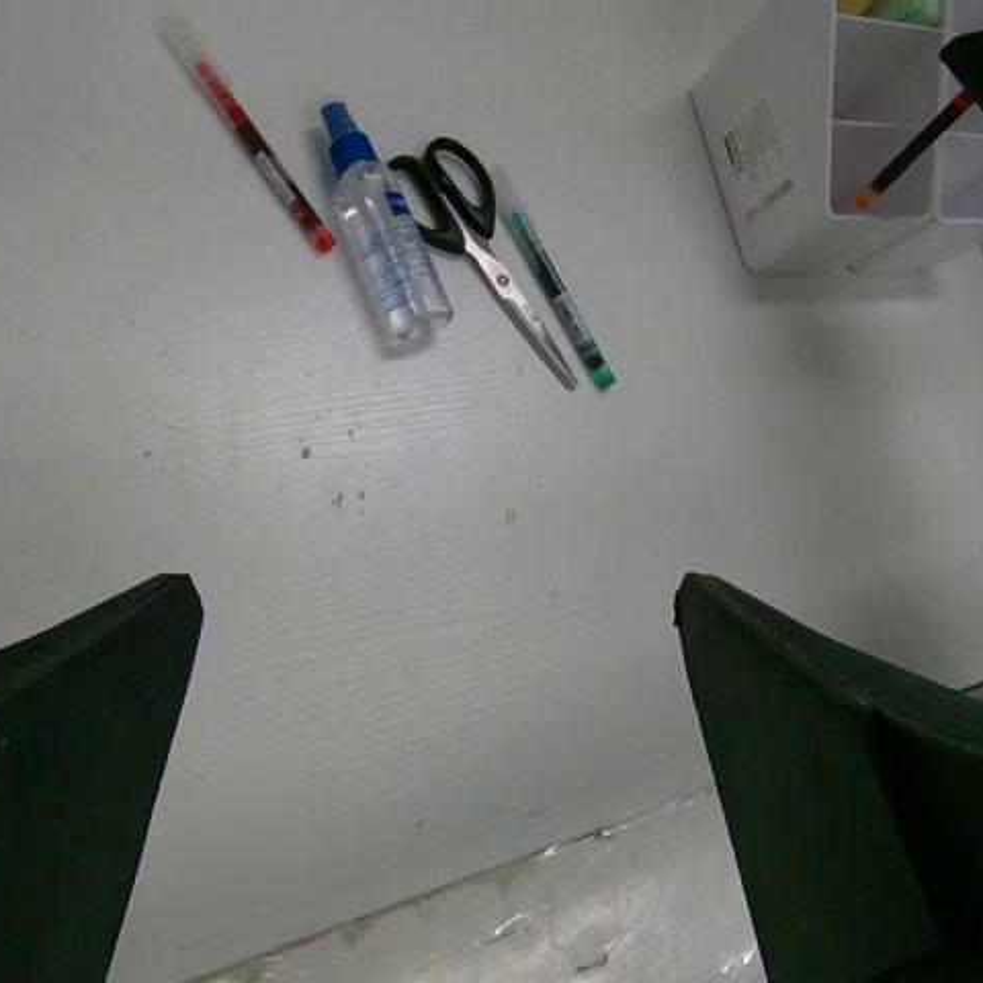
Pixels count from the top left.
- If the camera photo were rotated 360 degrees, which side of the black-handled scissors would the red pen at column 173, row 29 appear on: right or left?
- Left
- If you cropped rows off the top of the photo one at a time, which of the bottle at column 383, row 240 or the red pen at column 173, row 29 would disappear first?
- The red pen
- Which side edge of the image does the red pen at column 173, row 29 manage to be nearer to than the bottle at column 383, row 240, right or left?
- Left
